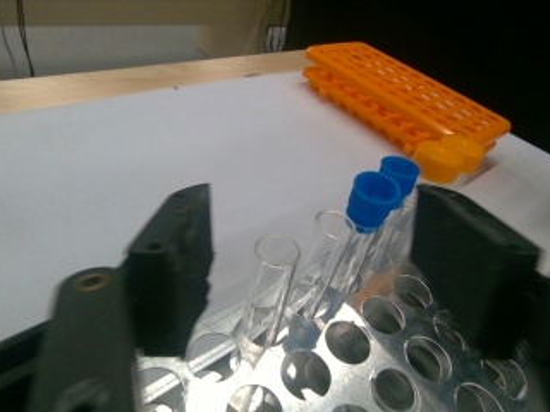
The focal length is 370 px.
camera depth of pixel x=160, y=148	33.7 centimetres
pixel x=439, y=66 or the blue caps at pixel x=373, y=199 in front	the blue caps at pixel x=373, y=199
farther from viewpoint the rack at pixel x=341, y=352 vs pixel x=97, y=109	pixel x=97, y=109
pixel x=7, y=145 observed depth	29.7 centimetres
range the rack at pixel x=341, y=352 to the blue caps at pixel x=373, y=199	6.1 centimetres
pixel x=215, y=40 z distance from camera	196.5 centimetres
